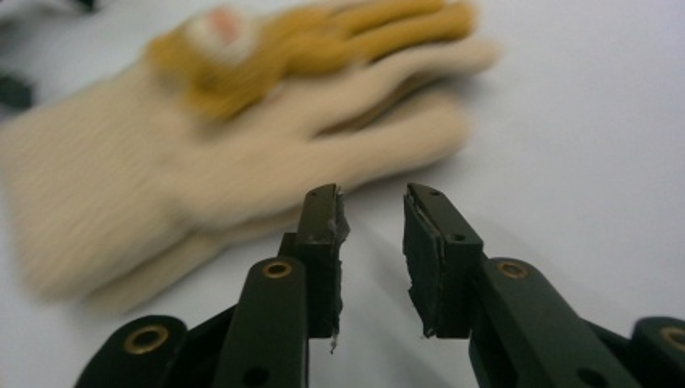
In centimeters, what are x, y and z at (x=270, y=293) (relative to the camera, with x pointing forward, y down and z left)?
(6.2, 1.8, 1.3)

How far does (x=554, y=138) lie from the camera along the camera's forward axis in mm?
149

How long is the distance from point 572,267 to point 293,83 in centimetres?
12.7

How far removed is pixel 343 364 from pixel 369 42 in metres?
0.129

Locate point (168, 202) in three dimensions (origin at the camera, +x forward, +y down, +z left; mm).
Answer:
(126, 3, 62)

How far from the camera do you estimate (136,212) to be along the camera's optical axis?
125mm

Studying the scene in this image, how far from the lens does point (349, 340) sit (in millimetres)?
121

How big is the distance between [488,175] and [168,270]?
132 millimetres

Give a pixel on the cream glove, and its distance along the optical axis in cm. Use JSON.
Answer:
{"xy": [162, 186], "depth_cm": 12.8}

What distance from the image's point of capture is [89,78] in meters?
0.212

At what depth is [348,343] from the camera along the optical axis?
0.394 ft

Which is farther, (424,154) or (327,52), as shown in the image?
(327,52)

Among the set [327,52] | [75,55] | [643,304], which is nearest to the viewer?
[643,304]

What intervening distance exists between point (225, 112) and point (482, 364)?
4.80 inches

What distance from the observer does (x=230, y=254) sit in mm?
140

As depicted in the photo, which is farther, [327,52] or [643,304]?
[327,52]

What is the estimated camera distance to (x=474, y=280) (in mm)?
72

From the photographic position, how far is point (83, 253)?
120 millimetres
